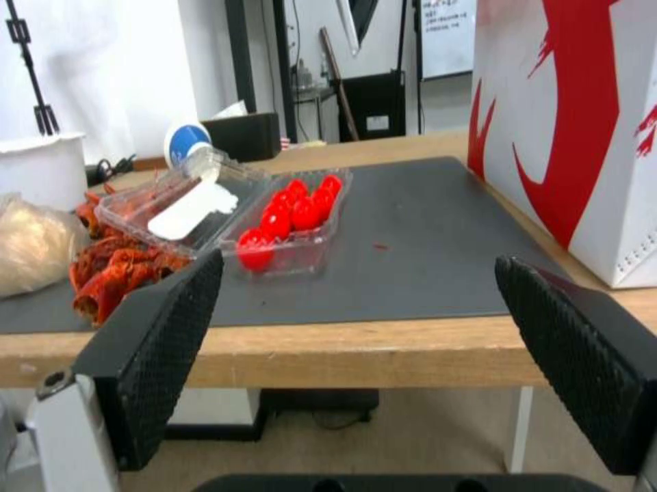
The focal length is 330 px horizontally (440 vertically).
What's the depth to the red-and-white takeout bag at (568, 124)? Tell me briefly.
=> Roughly 239 mm from the viewpoint.
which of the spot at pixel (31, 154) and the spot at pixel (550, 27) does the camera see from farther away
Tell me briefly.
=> The spot at pixel (31, 154) lies farther out.
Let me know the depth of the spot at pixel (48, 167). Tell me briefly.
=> Roughly 510 mm from the viewpoint.
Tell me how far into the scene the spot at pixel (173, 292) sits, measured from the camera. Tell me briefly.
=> I'd say 92 mm.
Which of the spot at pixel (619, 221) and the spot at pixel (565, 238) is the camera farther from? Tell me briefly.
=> It's the spot at pixel (565, 238).
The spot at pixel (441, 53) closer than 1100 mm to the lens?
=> No.
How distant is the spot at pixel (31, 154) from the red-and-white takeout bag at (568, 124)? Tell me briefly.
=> Estimated: 660 mm.
